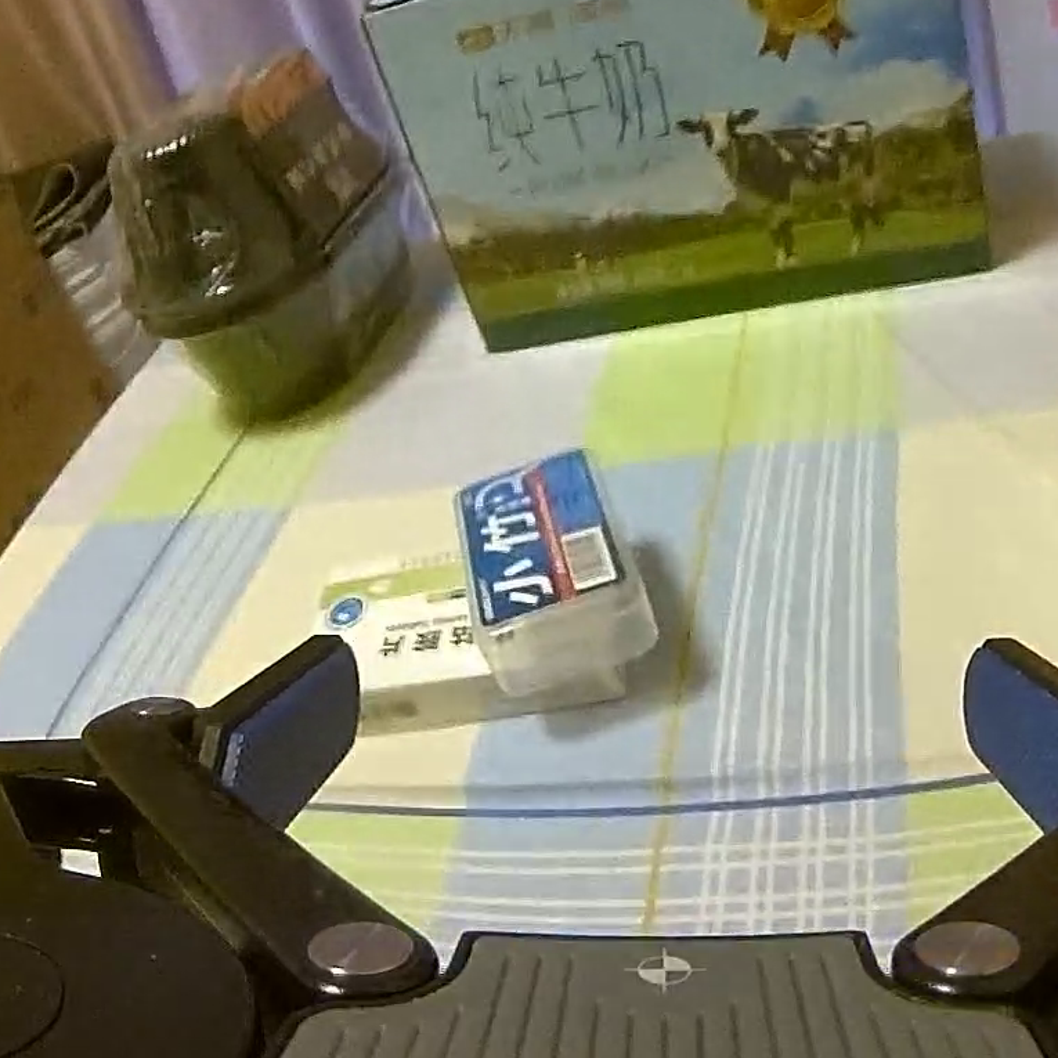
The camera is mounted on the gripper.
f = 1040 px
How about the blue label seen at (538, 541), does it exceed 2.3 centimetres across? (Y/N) Y
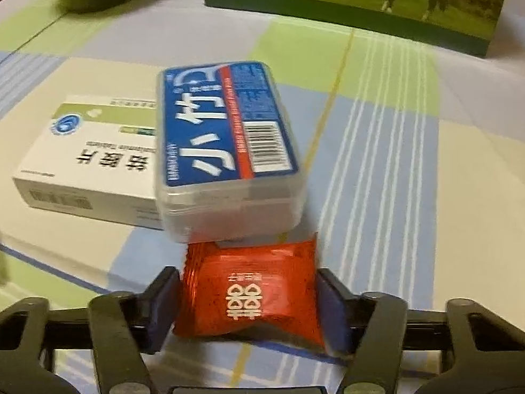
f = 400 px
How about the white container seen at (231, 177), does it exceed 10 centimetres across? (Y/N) N
